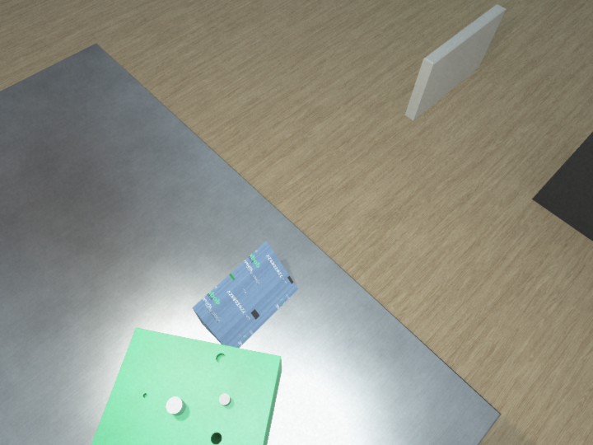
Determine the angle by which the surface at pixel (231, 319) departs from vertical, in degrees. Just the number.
41
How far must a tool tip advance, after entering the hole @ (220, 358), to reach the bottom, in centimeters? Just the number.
0.7
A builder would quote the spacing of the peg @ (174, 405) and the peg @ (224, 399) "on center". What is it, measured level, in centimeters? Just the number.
4.4
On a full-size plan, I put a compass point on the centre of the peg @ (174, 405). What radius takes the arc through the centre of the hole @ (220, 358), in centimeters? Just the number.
5.7
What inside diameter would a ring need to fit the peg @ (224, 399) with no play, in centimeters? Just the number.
1.0
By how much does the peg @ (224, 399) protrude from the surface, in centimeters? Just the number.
1.0
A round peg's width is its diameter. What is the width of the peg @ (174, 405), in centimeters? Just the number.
1.4
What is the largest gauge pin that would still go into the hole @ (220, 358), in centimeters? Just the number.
0.9
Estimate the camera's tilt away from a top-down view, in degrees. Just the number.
30
